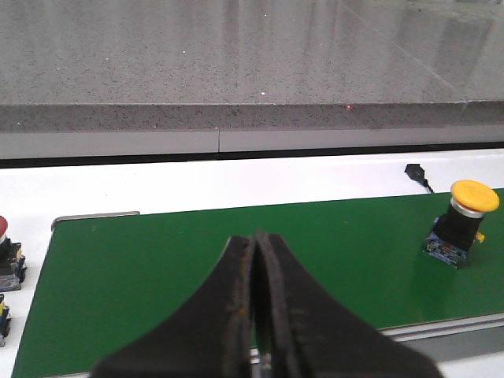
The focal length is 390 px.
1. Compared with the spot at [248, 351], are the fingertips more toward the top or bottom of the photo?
Top.
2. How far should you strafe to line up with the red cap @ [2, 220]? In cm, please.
Left: 22.6cm.
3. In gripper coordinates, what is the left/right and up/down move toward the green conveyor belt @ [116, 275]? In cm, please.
Left: 11.2cm / down: 12.4cm.
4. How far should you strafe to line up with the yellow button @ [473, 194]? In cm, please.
Right: 19.6cm.
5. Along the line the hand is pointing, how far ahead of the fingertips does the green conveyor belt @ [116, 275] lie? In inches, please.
7.2in.
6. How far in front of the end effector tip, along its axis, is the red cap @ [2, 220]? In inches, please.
8.9in.
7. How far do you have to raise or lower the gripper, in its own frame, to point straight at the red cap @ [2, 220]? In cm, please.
Down: 9.4cm.
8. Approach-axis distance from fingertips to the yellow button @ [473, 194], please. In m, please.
0.213m.
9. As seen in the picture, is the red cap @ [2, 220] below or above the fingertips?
Above.
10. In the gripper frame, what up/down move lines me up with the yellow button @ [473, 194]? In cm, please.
Down: 6.6cm.
